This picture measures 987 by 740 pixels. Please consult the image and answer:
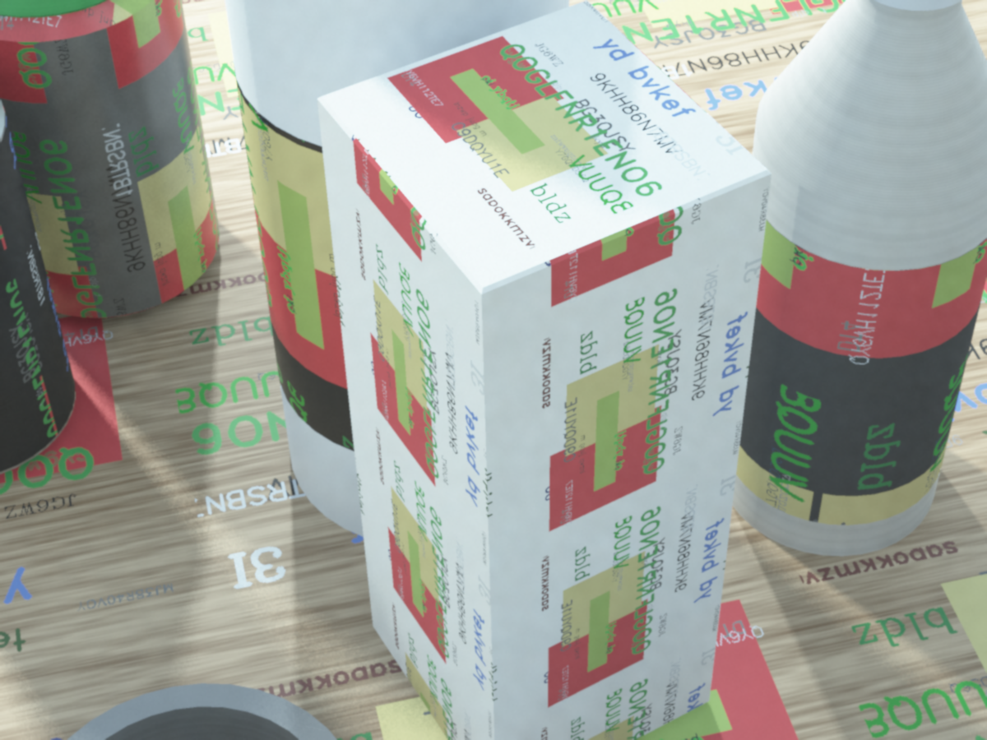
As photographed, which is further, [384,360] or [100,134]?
[100,134]

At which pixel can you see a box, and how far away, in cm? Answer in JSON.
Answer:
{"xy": [544, 373], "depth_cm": 39.7}

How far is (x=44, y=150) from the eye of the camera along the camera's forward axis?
586mm

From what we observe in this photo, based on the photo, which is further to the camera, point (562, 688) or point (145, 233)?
point (145, 233)

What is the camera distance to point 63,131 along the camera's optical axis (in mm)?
581

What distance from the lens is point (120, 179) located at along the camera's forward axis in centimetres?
60.0

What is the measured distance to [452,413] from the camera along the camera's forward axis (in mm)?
414

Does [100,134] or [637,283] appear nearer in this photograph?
[637,283]

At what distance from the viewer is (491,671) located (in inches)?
18.26

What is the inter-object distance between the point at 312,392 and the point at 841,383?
0.150m

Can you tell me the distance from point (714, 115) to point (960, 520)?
0.684 feet

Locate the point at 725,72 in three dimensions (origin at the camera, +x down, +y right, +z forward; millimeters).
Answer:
(-116, 91, 737)

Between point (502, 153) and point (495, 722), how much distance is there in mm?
159

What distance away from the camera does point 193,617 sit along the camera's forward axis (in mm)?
559

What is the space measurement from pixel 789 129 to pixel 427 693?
0.186 meters

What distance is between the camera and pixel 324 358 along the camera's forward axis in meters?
0.527

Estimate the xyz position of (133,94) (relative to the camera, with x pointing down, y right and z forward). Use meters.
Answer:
(-0.085, -0.111, 0.582)

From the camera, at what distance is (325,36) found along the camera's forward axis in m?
0.441
